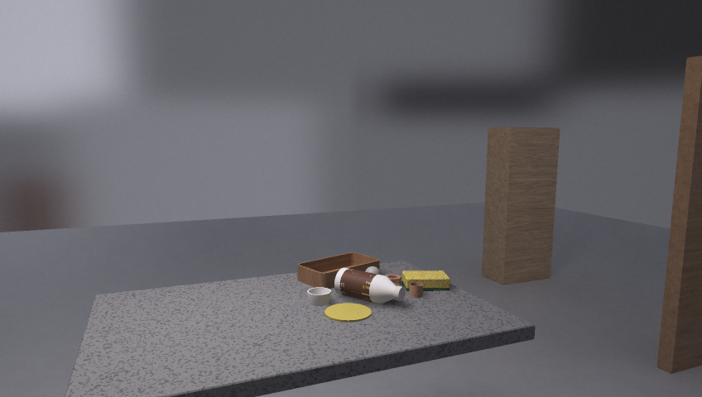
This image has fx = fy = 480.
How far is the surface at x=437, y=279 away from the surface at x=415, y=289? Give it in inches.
3 in
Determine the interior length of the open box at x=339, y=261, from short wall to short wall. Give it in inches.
7 in
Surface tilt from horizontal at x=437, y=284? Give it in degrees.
89 degrees
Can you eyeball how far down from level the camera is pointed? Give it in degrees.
8 degrees
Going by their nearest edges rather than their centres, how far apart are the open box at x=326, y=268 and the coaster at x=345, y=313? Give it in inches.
4 in
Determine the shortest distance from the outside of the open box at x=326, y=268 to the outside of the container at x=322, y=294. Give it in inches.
2 in
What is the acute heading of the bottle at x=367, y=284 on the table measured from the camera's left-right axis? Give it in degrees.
35 degrees
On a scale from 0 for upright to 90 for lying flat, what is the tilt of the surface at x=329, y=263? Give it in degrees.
0 degrees
